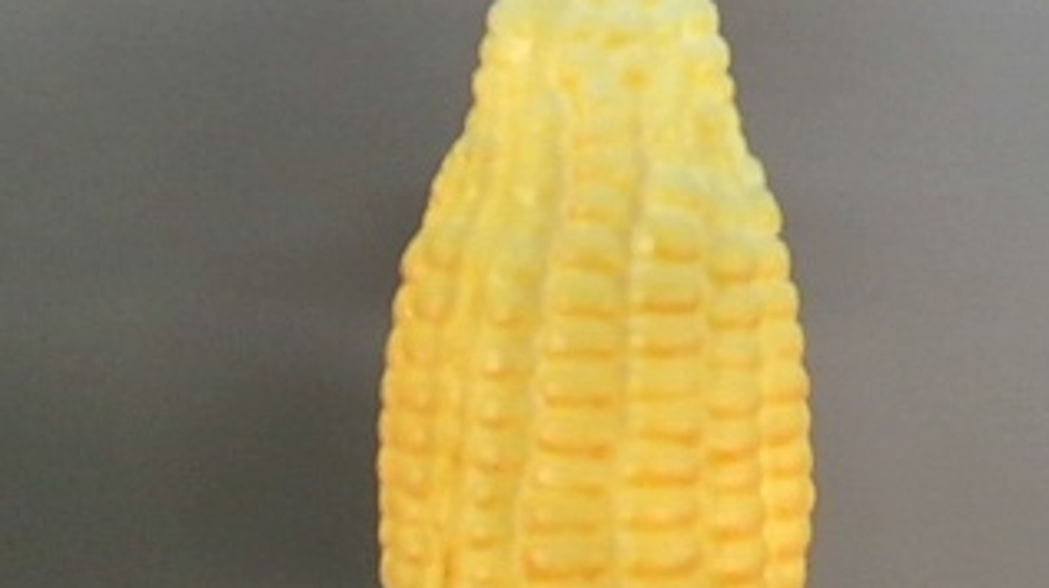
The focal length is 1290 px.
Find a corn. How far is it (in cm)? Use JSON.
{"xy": [599, 493], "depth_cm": 11.6}
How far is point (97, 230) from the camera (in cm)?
33.1
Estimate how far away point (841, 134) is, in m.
0.306
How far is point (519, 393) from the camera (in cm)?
11.9
